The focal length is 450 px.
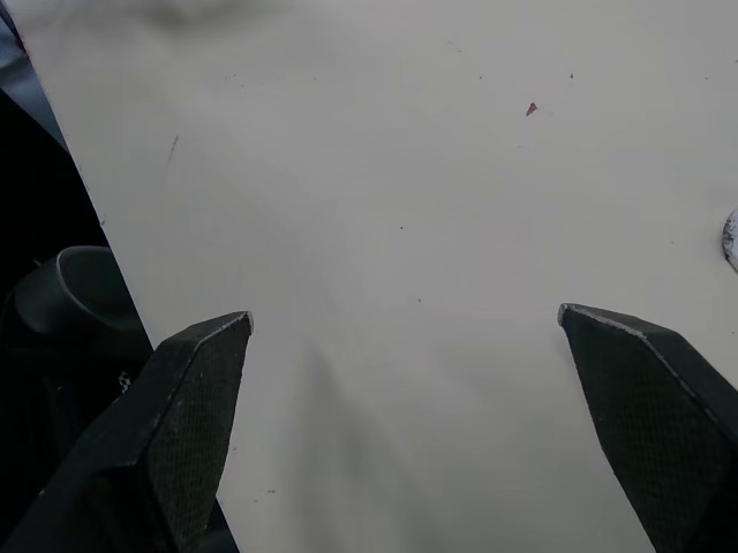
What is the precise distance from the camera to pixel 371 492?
0.392 ft

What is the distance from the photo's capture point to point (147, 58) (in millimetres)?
246

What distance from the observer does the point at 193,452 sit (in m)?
0.07

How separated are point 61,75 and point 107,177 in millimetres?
104

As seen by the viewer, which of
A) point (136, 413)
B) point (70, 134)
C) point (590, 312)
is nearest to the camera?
point (136, 413)

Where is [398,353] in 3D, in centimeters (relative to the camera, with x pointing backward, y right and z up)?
(-13.4, 0.8, -2.2)

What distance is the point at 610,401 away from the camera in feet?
0.27

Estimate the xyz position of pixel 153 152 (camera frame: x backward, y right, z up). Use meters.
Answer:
(-0.208, -0.103, 0.059)

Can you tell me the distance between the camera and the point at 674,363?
6.6 cm

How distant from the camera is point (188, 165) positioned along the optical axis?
19.9 centimetres

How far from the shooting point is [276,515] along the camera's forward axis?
121 mm

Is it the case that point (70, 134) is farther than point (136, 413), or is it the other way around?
point (70, 134)

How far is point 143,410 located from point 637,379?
7.8 cm

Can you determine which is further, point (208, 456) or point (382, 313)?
point (382, 313)

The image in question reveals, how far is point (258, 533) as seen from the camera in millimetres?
120

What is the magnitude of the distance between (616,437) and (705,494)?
0.068 ft

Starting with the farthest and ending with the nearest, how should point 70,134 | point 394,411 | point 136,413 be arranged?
point 70,134 → point 394,411 → point 136,413

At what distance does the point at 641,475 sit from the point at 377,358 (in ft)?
0.25

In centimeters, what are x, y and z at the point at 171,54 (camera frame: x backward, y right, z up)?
(-24.3, -11.1, 12.4)

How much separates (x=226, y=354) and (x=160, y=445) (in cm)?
2.6

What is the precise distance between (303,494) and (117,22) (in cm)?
29.5

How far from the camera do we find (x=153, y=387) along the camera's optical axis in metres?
0.07

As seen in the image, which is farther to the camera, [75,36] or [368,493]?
[75,36]
